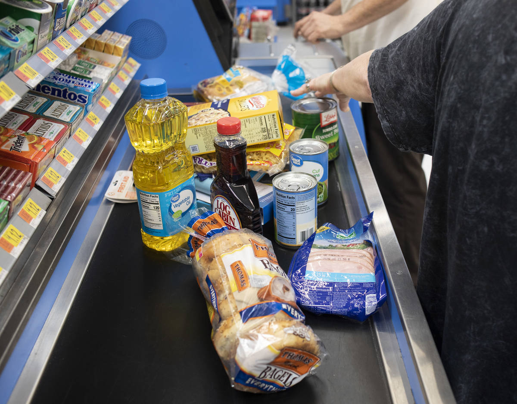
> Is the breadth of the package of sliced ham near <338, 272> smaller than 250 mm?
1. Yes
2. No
1
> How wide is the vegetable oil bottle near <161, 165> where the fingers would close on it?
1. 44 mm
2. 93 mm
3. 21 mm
2
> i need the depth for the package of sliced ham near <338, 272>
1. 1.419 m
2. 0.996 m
2
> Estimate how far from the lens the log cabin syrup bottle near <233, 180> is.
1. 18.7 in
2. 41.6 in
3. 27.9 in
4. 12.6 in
2
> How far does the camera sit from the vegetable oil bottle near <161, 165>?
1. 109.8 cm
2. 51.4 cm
1
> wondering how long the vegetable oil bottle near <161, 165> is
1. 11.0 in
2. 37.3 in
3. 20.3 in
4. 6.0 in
1
